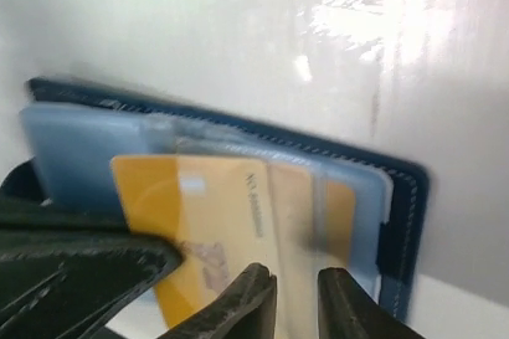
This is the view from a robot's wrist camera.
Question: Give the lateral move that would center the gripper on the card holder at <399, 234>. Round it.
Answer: 0.03 meters right

